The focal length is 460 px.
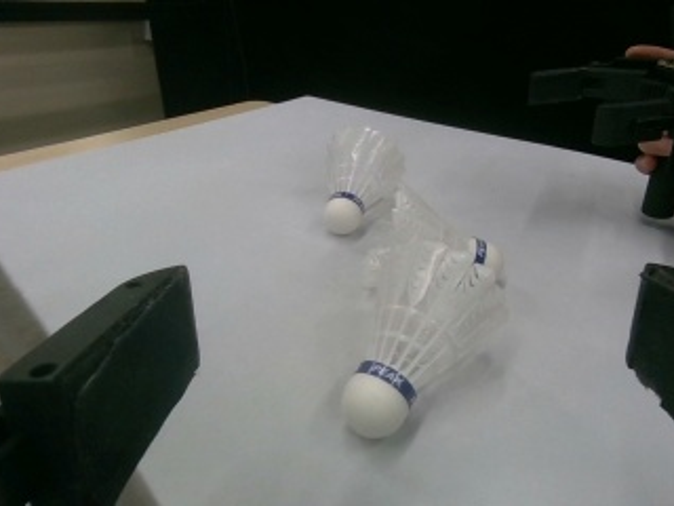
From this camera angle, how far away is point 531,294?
0.265 m

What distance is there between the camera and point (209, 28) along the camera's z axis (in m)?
1.204

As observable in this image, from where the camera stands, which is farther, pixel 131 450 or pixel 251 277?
pixel 251 277

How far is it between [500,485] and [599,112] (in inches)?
8.06

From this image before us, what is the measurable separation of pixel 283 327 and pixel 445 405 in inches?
3.50

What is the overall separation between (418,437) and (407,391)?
0.075ft

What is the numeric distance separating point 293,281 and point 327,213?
6.1cm

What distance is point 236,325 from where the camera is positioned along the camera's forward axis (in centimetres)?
23.5

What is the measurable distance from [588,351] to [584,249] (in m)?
0.110

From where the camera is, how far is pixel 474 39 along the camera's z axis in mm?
701

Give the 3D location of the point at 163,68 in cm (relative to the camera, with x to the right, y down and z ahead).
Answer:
(-49.8, -53.1, 134.2)

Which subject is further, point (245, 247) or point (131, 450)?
point (245, 247)

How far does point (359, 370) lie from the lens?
177 mm

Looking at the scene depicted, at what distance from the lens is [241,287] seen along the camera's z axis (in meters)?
0.263

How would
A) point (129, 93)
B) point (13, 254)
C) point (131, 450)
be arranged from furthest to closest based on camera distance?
point (129, 93)
point (13, 254)
point (131, 450)

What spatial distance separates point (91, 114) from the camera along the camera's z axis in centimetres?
129.0

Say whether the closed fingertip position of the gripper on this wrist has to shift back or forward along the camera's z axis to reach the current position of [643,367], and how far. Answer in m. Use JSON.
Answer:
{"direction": "back", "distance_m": 0.028}

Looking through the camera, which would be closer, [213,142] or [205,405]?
[205,405]

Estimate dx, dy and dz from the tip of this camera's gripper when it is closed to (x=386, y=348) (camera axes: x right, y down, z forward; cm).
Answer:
(0.3, 3.1, 6.8)

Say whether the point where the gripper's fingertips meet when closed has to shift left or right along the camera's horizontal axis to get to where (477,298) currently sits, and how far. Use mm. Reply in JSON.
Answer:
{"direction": "right", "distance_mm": 43}

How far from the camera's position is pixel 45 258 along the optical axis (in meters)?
0.281

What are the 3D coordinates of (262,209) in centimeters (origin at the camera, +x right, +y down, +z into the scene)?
(-5.6, -3.2, 34.8)

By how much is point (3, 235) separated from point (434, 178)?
12.96 inches

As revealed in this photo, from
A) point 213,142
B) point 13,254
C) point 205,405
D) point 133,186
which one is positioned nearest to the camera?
point 205,405

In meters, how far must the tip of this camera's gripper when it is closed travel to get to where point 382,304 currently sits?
0.085

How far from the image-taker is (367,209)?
1.069 feet

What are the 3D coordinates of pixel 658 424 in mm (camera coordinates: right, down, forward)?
(136, 73, 185)
